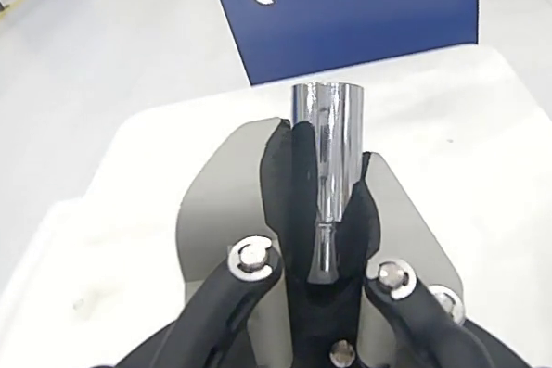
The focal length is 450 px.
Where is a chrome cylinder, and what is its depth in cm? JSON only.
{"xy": [327, 132], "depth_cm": 11.3}
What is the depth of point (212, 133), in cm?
63.8
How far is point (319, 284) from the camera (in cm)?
10.5
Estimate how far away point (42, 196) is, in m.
1.62
